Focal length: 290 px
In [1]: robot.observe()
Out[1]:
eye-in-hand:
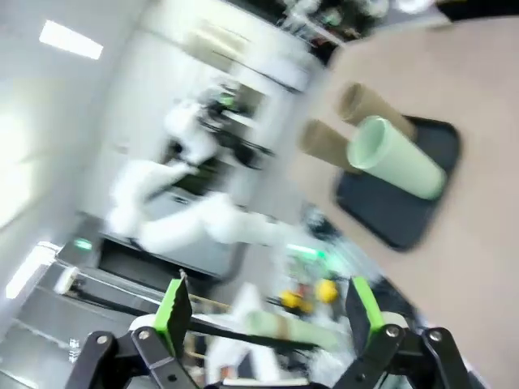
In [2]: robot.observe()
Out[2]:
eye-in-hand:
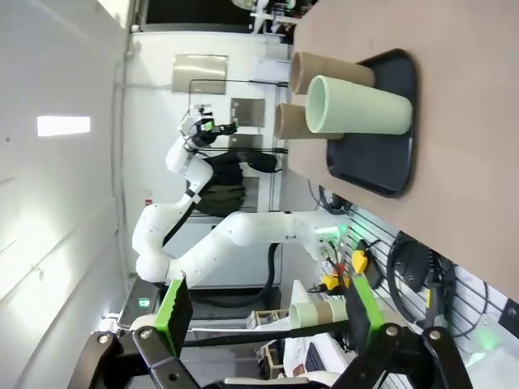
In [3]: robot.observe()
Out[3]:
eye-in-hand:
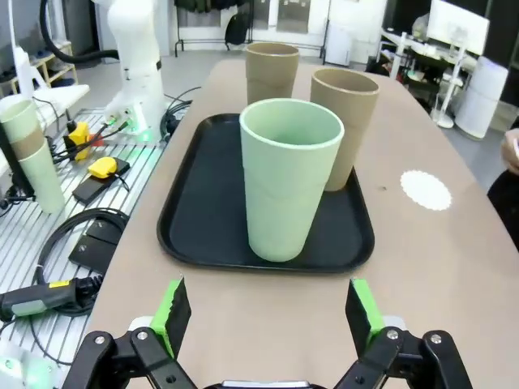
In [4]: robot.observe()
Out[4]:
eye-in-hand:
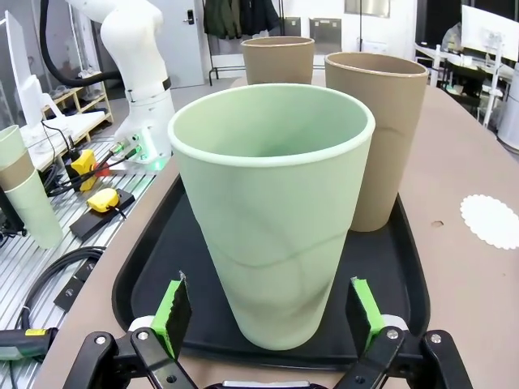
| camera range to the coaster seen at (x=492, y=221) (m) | 0.3 |
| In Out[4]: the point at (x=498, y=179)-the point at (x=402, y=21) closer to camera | point at (x=498, y=179) |
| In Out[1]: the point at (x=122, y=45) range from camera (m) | 3.4 |
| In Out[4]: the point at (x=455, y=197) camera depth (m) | 0.3 |
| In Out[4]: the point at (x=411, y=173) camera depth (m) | 0.4 |
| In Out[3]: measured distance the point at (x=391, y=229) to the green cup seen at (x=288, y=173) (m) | 0.2 |
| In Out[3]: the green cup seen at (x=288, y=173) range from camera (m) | 0.2 |
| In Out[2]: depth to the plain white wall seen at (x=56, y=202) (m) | 2.4 |
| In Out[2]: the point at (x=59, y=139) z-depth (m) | 2.4 |
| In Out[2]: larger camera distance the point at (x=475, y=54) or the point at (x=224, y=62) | point at (x=224, y=62) |
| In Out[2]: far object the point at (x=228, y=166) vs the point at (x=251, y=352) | point at (x=228, y=166) |
